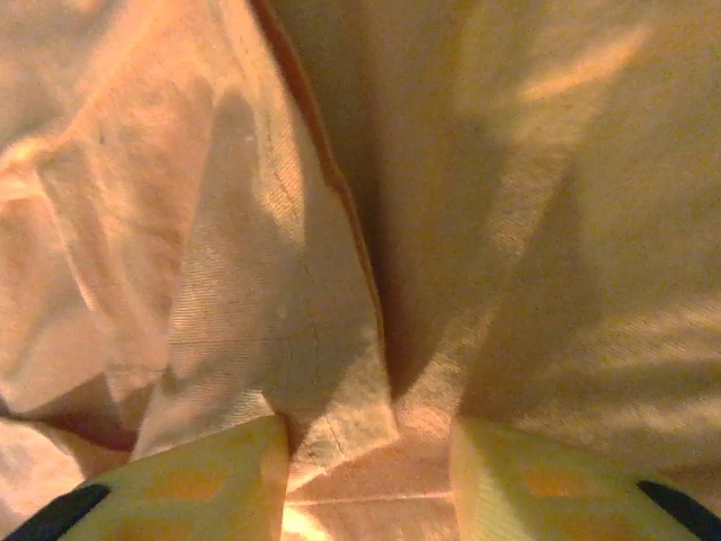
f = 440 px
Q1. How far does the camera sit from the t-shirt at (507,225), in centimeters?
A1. ~8.7 cm

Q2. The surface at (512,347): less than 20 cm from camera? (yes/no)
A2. yes

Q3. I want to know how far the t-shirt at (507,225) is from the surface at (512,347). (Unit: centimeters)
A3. ~2.5 cm

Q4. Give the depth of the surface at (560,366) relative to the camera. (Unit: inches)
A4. ~3.5 in

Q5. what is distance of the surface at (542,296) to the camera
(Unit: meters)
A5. ~0.087 m

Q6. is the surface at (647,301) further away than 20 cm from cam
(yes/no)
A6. no

